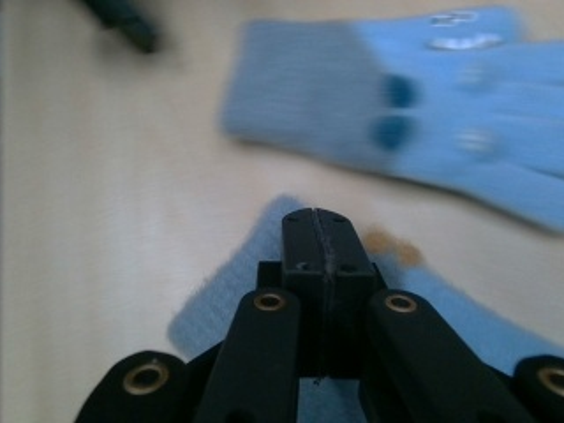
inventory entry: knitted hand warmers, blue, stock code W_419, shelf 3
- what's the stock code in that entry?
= the stock code is W_419.
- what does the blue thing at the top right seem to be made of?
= it looks like soft knitted fabric.
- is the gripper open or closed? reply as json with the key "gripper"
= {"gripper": "closed"}
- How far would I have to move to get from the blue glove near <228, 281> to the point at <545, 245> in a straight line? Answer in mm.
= 98
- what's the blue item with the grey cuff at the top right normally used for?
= it's normally worn to keep a hand warm.
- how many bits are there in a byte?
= eight bits
